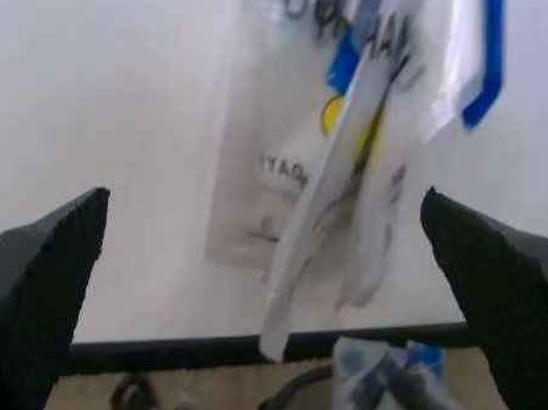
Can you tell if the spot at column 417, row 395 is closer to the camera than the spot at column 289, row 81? yes
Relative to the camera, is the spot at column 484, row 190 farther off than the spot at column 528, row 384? yes
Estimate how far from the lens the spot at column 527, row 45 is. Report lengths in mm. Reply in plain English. Depth: 496 mm.
